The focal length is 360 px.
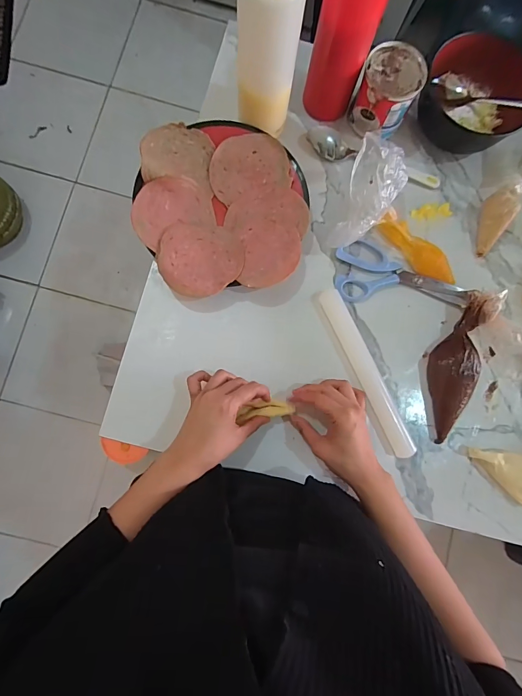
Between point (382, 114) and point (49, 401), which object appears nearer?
point (382, 114)

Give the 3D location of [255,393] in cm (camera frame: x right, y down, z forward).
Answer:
(-0.6, 4.9, 39.9)

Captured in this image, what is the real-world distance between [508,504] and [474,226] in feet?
1.205

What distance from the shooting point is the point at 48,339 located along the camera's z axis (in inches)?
51.27

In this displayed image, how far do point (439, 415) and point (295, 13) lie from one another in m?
0.459

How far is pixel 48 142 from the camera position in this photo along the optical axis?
1.351m

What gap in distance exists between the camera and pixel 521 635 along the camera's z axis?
133.2 centimetres

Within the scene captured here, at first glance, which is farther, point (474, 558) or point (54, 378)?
point (474, 558)

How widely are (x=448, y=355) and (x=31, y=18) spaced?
6.298ft

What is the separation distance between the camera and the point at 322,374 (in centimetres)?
48.4

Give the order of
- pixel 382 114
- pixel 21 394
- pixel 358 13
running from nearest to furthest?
pixel 358 13 → pixel 382 114 → pixel 21 394

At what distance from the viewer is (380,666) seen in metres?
0.196

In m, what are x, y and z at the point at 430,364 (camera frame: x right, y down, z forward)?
(0.216, 0.021, 0.463)

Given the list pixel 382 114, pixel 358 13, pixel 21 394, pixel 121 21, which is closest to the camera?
pixel 358 13

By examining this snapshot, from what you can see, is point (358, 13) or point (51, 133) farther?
point (51, 133)

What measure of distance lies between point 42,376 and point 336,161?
122.8cm

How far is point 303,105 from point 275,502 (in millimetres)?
516

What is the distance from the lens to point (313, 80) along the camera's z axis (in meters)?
0.465

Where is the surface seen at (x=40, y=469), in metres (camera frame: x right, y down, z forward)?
(-0.756, 0.418, 1.251)

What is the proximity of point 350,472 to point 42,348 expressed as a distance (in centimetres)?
127.1

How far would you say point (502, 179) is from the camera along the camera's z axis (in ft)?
1.618

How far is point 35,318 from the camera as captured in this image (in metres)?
1.293

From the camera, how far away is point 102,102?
1361 millimetres
